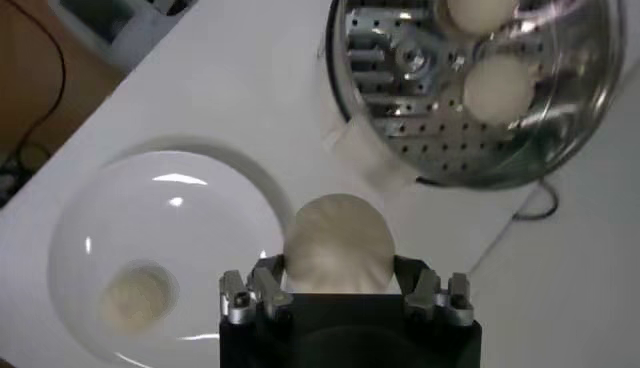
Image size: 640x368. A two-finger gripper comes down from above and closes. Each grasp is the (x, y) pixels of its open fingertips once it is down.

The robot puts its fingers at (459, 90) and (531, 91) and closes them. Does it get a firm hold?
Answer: Yes

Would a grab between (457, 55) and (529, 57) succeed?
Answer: No

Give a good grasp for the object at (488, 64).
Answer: [[495, 49], [504, 130]]

